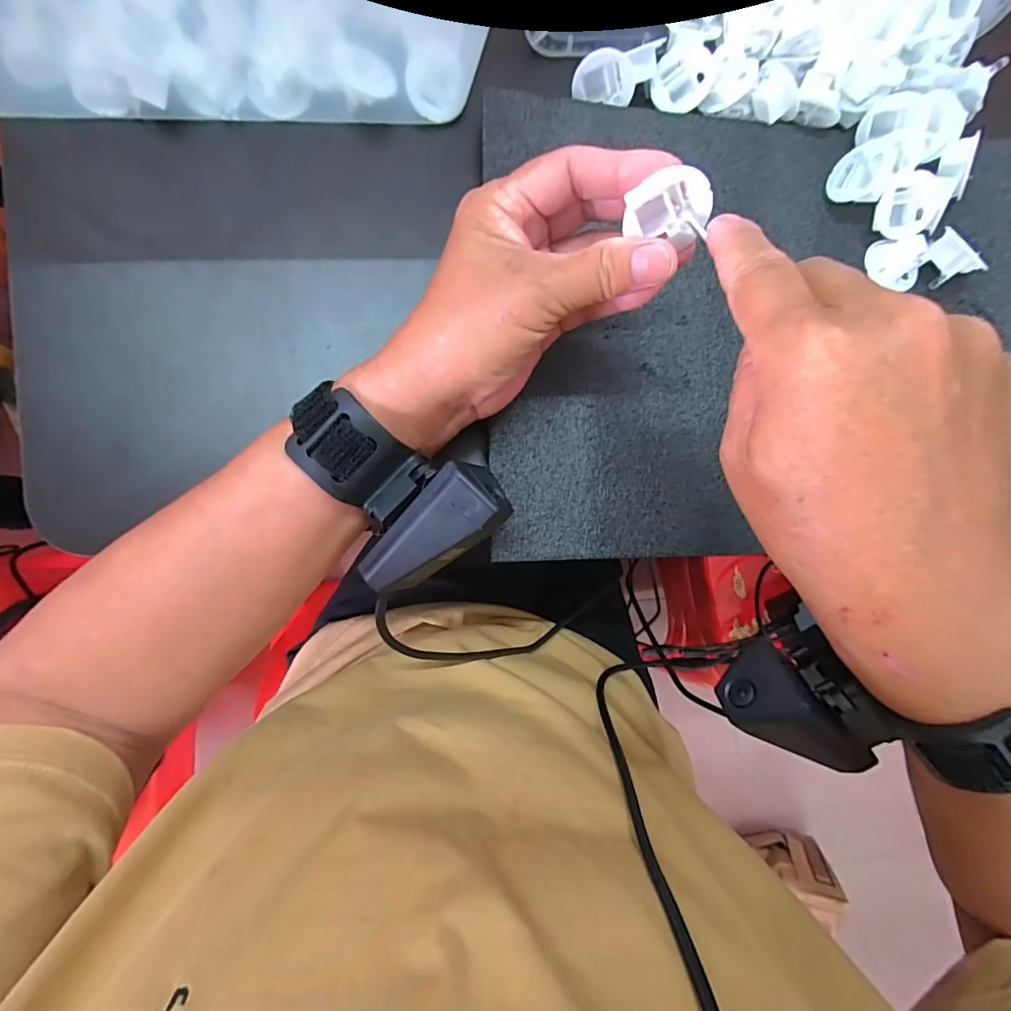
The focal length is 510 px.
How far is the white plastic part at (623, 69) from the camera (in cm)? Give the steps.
Endpoints: (571, 82), (657, 69)
Actual span ~ 4.7 cm
Span in the image = sqrt((657 - 571)**2 + (82 - 69)**2) = 87 px
Depth = focal length * actual span / span in the image = 510 * 4.7 / 87 = 27.6 cm
